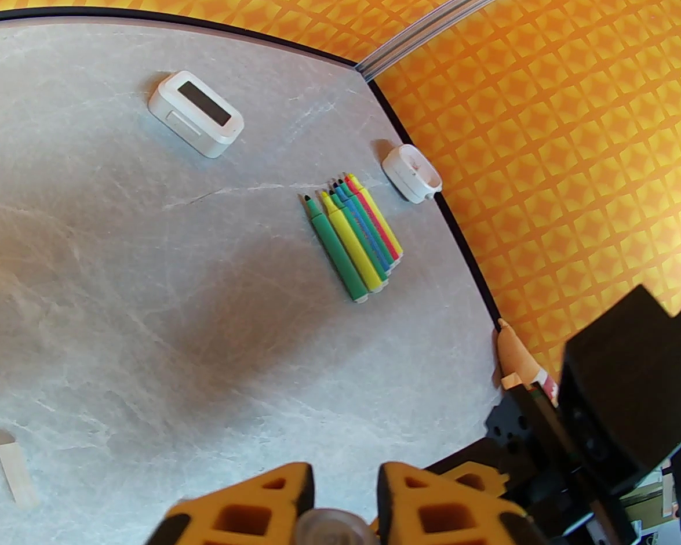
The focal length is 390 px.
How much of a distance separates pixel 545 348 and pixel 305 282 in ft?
1.980

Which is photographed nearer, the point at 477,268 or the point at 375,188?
the point at 375,188

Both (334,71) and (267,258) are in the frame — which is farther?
(334,71)

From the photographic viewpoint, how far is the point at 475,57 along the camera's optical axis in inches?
25.29

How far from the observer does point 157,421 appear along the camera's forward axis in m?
0.209

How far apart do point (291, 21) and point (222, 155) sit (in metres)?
0.328

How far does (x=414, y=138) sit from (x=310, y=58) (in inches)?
11.46

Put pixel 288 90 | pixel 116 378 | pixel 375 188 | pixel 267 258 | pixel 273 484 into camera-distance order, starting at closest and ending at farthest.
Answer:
pixel 273 484, pixel 116 378, pixel 267 258, pixel 288 90, pixel 375 188

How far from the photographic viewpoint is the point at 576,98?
0.562m

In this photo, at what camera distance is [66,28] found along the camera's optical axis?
23.6 centimetres

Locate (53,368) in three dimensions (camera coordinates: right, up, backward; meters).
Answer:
(-0.165, -0.054, -0.170)

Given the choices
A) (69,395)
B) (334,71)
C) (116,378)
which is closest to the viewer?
(69,395)

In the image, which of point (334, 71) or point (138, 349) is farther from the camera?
point (334, 71)

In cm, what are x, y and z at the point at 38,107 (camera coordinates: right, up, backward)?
(-23.3, 12.9, -20.4)

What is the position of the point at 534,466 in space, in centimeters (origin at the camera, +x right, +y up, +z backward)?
(7.7, -7.6, -12.5)

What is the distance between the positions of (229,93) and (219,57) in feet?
0.207

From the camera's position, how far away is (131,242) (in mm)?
242

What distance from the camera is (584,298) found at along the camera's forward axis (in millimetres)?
651

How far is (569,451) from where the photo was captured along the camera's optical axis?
121mm

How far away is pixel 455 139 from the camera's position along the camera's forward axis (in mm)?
716

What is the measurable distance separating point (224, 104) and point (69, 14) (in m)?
0.228

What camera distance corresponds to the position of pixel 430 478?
77mm

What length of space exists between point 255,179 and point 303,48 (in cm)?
36.4
